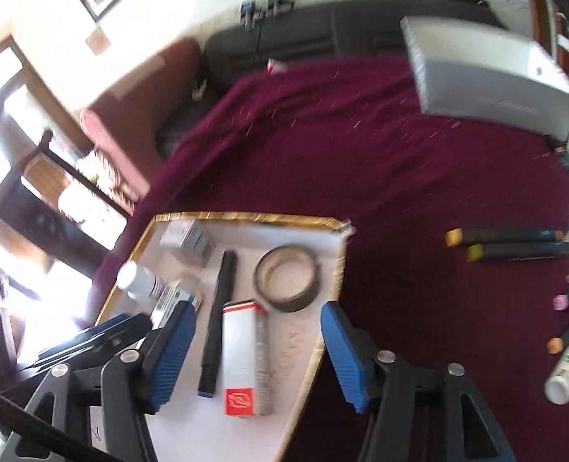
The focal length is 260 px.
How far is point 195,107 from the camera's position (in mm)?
1226

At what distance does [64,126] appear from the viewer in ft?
6.346

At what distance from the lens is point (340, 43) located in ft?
3.244

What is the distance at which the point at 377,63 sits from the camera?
43.6 cm

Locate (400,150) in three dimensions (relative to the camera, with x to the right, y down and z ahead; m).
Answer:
(0.143, -0.098, 0.278)

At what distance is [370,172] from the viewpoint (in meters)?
0.271

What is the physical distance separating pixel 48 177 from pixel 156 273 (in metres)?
3.041

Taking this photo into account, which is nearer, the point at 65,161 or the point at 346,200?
the point at 346,200

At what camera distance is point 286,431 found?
117 mm

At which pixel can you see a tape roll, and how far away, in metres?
[288, 279], 0.215 metres

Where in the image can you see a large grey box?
(489, 78)

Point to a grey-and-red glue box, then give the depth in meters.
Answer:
(244,359), 0.164 meters

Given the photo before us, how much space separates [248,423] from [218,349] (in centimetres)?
7.0

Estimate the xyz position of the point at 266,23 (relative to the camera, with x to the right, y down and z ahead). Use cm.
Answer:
(-5.8, -113.1, 104.6)

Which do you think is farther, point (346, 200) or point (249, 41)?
point (249, 41)

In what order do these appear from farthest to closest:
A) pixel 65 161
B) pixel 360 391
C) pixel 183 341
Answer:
pixel 65 161, pixel 183 341, pixel 360 391

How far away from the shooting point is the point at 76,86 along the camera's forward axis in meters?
1.698

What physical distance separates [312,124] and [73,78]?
9.580 ft

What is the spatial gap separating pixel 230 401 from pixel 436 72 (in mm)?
407

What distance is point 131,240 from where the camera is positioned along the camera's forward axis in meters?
0.325

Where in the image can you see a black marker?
(220,318)
